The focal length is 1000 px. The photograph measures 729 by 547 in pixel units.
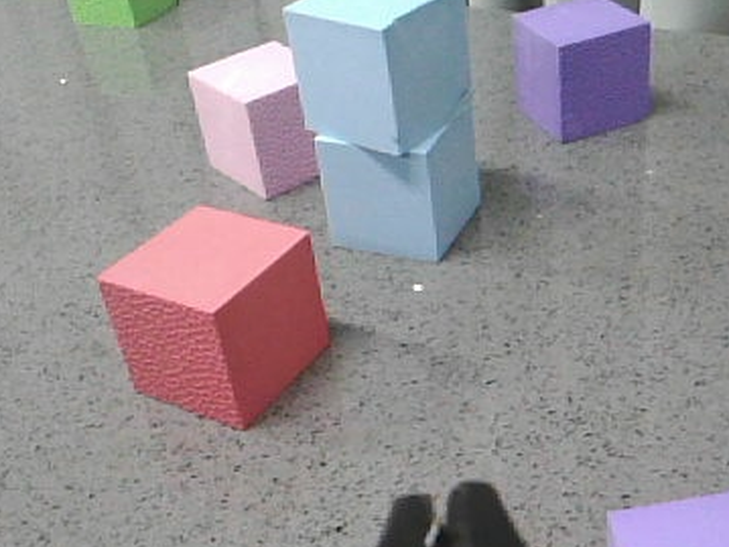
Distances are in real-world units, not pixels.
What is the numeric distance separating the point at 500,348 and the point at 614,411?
2.43 inches

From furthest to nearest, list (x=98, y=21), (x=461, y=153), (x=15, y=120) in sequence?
(x=98, y=21)
(x=15, y=120)
(x=461, y=153)

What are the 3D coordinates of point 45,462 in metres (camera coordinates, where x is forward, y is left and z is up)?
(0.411, 0.127, -0.076)

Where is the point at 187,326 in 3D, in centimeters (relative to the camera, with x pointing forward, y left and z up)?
(39.0, 6.8, -2.0)

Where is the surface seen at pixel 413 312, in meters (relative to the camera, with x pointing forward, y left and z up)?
(0.462, -0.023, -0.018)

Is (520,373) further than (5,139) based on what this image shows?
No

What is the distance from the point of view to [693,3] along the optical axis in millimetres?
693

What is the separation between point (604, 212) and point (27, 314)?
293 mm

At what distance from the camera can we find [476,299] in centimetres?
46.3

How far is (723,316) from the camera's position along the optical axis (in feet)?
1.409

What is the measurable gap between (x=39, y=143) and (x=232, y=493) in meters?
0.364

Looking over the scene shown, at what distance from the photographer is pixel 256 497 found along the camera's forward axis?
37.9 cm

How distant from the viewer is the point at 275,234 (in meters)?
0.419

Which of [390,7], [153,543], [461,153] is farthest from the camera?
[461,153]

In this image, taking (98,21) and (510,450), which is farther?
(98,21)

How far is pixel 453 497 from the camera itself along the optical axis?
0.108 m

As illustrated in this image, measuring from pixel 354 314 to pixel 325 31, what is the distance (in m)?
0.128

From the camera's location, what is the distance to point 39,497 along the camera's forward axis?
0.396 m

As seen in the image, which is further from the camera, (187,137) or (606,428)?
(187,137)

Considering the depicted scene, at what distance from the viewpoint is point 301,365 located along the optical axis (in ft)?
1.421

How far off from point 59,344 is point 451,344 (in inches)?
7.23

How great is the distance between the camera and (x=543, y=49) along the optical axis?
56.3cm

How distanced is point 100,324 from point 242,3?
0.434 metres
